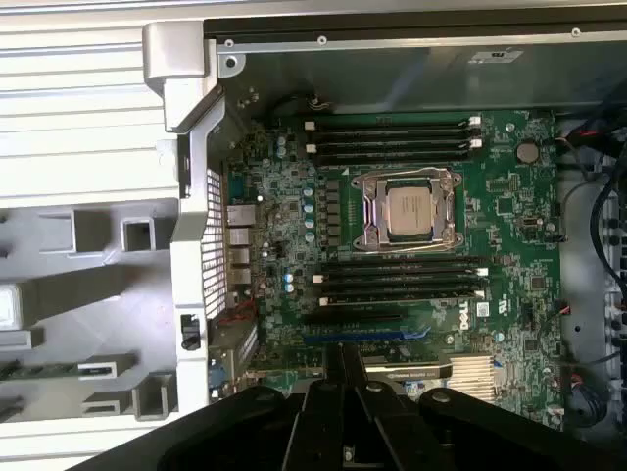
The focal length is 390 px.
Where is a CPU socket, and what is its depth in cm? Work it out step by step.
Position in the image: (408, 203)
Endpoints: (363, 211), (453, 208)
Size in the image = sqrt((453 - 363)**2 + (211 - 208)**2) = 90 px
Actual size ~ 8.2 cm
Depth = focal length * actual size / size in the image = 390 * 8.2 / 90 = 35.5 cm
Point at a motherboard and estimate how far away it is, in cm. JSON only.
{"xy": [399, 235], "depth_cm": 35.2}
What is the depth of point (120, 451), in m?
0.08
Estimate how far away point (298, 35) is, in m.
0.21
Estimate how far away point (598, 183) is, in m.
0.35
